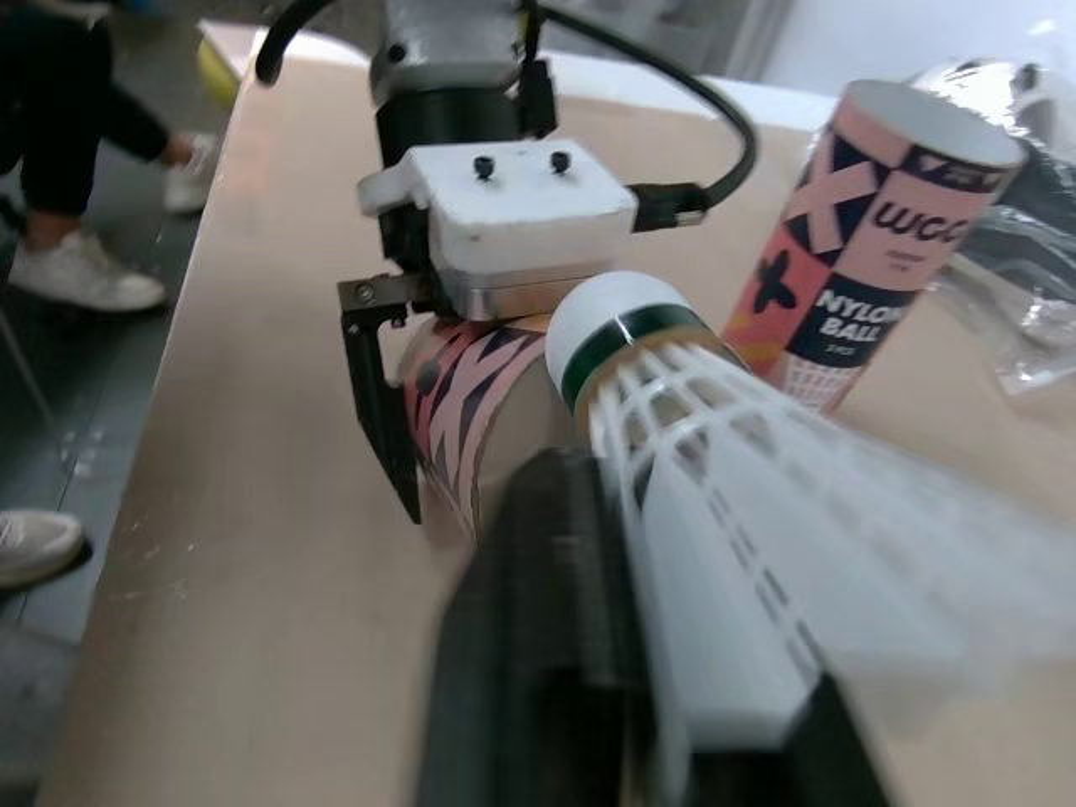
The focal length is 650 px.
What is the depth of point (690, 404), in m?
0.082
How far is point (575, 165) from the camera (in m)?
0.179
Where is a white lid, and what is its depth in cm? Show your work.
Location: (611, 295)
Edges: (546, 351), (659, 281)
Size in pixels = √((659 - 546)² + (351 - 281)²) = 133 px
Real size ≈ 2.3 cm
Depth = focal length × real size / size in pixels = 650 × 2.3 / 133 = 11.2 cm
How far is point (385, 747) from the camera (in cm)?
18.9
